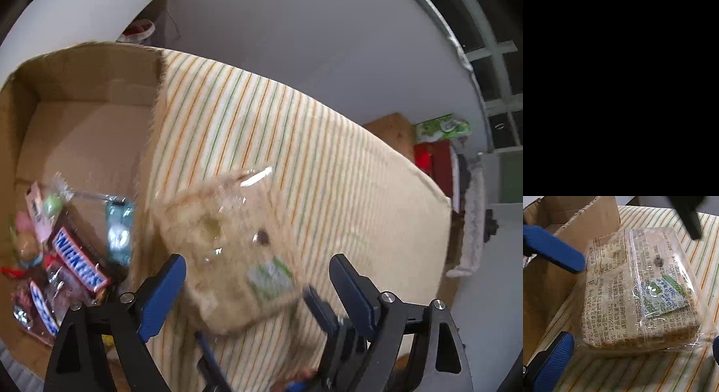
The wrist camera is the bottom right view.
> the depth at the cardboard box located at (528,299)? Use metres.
0.122 metres.
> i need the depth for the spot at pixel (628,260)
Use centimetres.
12.6 centimetres.
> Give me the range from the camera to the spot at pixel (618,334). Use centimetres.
9.5 centimetres.
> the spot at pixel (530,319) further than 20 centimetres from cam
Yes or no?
No.
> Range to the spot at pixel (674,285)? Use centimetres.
10.4 centimetres.
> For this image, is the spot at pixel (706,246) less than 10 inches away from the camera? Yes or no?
Yes.
